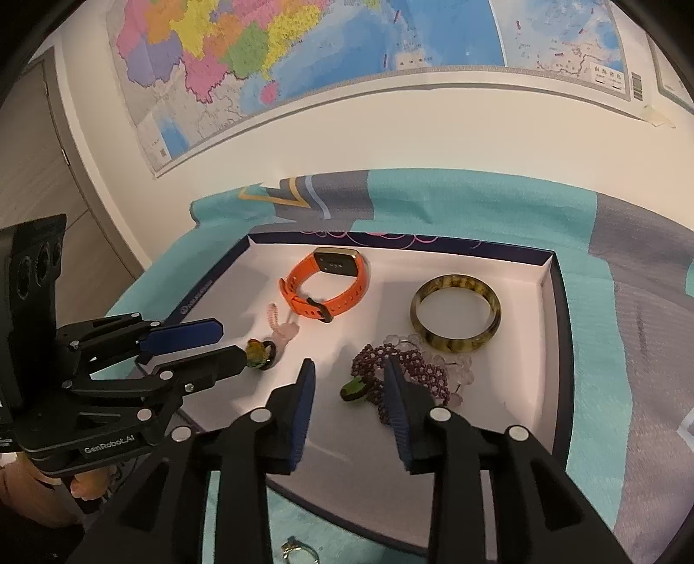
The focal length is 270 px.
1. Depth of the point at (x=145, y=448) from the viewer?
Roughly 7.0 cm
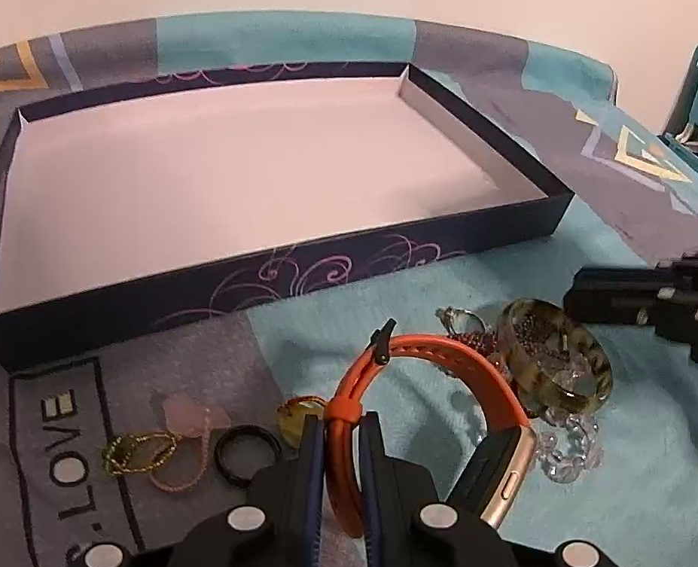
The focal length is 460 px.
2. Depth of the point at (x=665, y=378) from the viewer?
Roughly 20.0 cm
